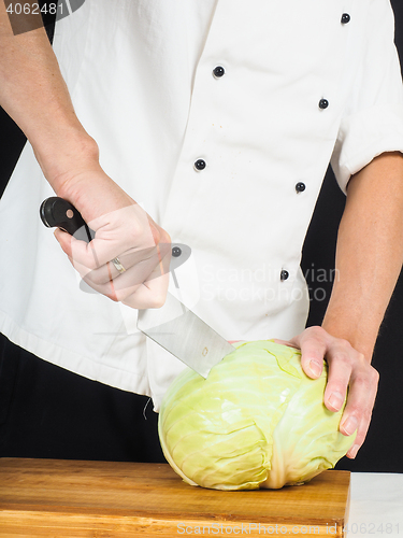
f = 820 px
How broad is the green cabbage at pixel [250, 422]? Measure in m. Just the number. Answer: 0.201
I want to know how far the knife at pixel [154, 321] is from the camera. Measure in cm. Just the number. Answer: 87.8
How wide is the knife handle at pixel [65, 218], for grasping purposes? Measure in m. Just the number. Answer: 0.026
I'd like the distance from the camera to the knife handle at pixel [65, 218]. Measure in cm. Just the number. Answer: 80.7
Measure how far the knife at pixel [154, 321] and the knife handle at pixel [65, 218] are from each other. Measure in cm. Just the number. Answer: 15.2
